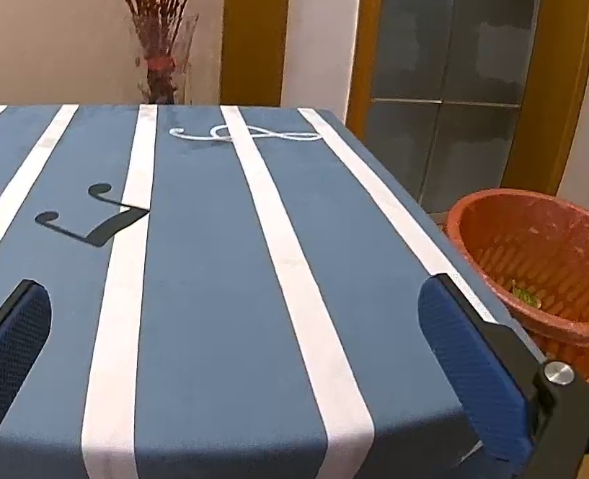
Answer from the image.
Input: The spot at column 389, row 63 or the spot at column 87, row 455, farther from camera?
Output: the spot at column 389, row 63
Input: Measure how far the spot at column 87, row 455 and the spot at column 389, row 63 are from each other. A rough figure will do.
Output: 1.55 m
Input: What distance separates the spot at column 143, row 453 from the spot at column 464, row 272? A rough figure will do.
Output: 0.30 m
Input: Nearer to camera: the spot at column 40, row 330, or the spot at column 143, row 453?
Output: the spot at column 40, row 330
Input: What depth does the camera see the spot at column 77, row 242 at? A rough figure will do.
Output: 0.35 m
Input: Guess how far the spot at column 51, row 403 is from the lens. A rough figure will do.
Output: 0.22 m
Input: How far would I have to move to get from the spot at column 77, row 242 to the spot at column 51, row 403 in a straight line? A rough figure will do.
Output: 0.17 m
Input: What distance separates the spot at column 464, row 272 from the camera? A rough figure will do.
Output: 0.38 m
